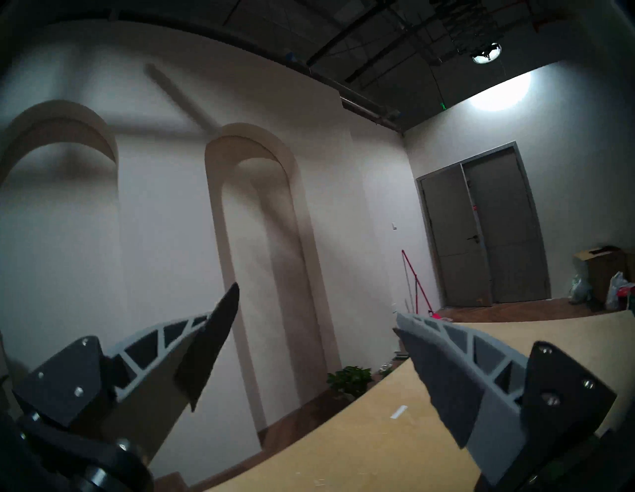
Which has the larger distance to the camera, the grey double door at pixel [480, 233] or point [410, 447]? the grey double door at pixel [480, 233]
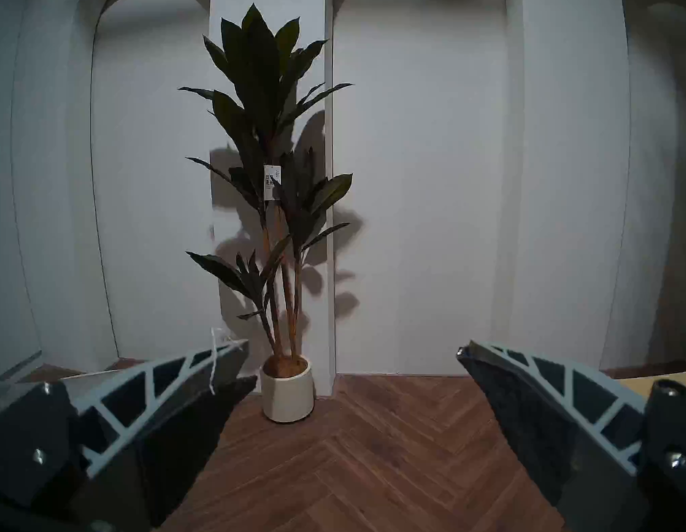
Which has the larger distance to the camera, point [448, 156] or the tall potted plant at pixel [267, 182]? point [448, 156]
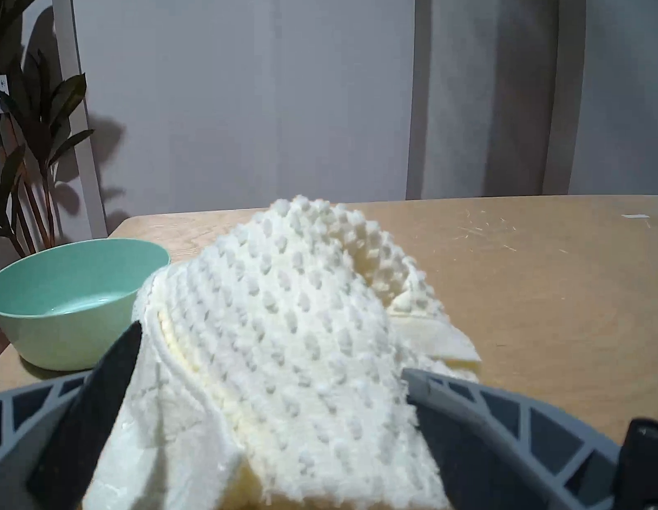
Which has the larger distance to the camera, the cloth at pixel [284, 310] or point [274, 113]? point [274, 113]
